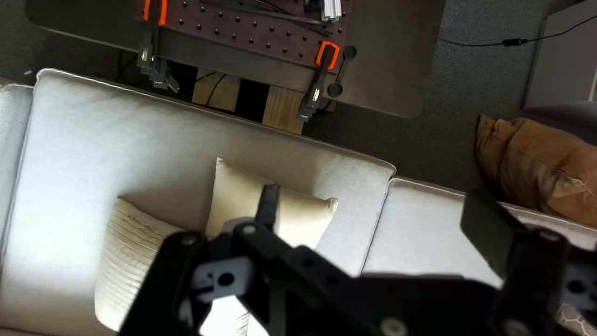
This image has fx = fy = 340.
Q1. depth from camera for point (137, 100)
(A) 31 in (B) 56 in (C) 100 in
A1. A

Q2. Point (442, 207) or point (1, 27): which one is nearer the camera?
(A) point (1, 27) (B) point (442, 207)
A2. B

Q3. Can you tell if point (495, 51) is more than 90 in away from the camera?
(A) No (B) Yes
A3. A

Q4. camera to point (386, 143) longer than camera to point (156, 129)?
(A) Yes (B) No
A4. A

Q5. Point (363, 178) — depth?
(A) 33 in (B) 65 in
A5. A

